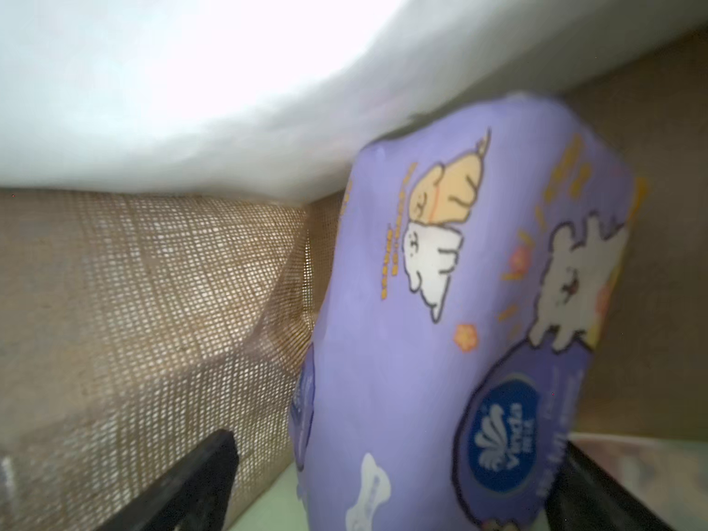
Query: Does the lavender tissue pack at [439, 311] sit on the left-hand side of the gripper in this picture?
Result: No
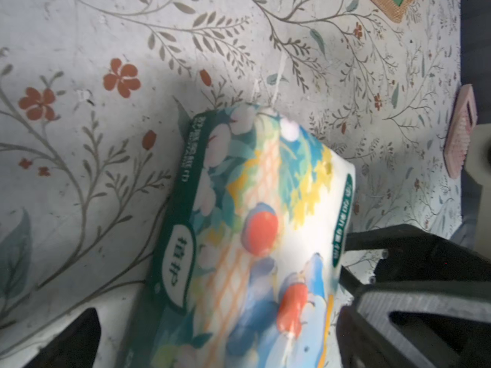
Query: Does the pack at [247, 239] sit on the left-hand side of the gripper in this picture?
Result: No
